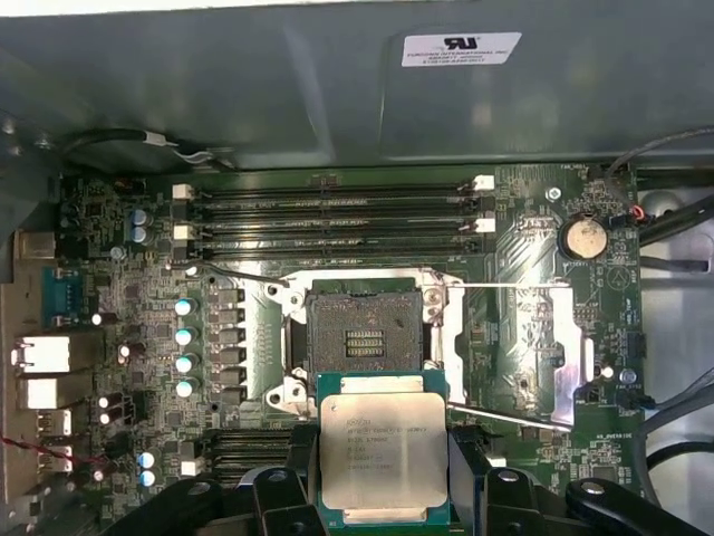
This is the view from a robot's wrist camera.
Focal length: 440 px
Give an estimate of the distance between the open socket seen at (367, 335) and pixel (377, 18).
Answer:
Around 6.0 inches.
Give an estimate of the distance between pixel (346, 388) and the cpu seen at (383, 446).
Answer:
Around 0.9 inches.
Give an estimate of the distance between pixel (613, 76) and pixel (676, 491).
Answer:
Around 8.9 inches.
Give an estimate of the distance between pixel (573, 185) and pixel (31, 444).
Answer:
Around 11.7 inches.
Depth estimate for pixel (31, 444), please.
Answer:
Around 8.3 inches.
